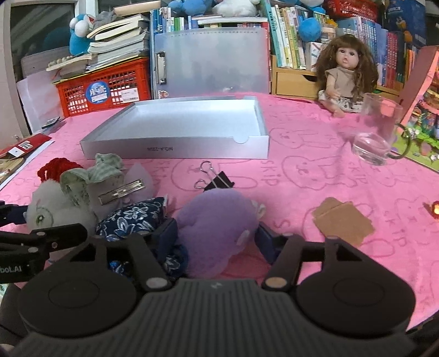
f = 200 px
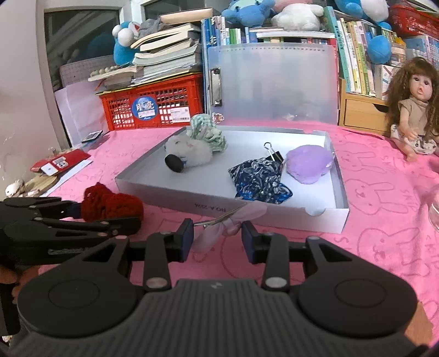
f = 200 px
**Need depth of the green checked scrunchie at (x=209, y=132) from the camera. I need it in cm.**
approx. 36.6 cm

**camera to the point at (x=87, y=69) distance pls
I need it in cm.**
approx. 54.6 cm

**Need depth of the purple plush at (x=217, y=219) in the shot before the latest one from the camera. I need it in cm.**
approx. 12.6 cm

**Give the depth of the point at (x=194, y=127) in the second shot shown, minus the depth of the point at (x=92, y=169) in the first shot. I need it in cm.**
19.6 cm

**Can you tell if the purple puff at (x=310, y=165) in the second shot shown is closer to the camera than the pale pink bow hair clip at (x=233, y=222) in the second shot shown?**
no

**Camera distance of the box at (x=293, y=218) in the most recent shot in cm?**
approx. 19.6 cm

